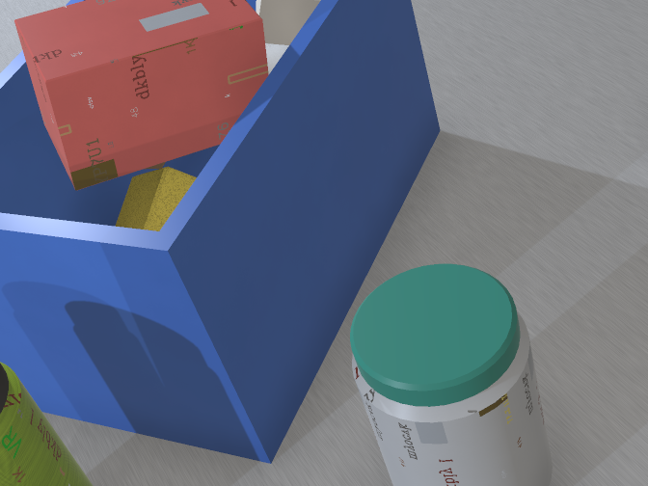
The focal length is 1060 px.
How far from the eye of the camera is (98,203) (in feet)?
2.407

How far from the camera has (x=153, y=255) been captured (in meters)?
0.494

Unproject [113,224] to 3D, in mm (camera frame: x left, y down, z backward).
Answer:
(150, -13, -750)

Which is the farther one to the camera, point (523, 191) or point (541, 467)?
point (523, 191)

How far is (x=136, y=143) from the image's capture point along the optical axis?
0.592 meters

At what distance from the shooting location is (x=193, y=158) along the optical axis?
829mm

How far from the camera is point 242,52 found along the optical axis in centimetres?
58.6

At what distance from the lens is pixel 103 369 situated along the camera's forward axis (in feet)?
1.960

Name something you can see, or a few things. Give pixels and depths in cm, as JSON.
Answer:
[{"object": "jar", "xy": [450, 381], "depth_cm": 45.2}, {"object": "box", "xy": [141, 79], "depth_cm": 56.8}]

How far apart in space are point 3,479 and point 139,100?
0.695ft

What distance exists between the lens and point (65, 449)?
54.0 cm

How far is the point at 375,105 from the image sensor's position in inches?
26.55

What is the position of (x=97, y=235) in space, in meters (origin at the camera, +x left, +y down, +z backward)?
(0.109, -0.003, -0.508)

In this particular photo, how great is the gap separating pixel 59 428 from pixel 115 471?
0.192 feet

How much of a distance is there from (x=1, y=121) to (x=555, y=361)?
36.0 centimetres

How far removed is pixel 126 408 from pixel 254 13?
0.240 metres

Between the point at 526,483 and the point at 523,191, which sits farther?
the point at 523,191
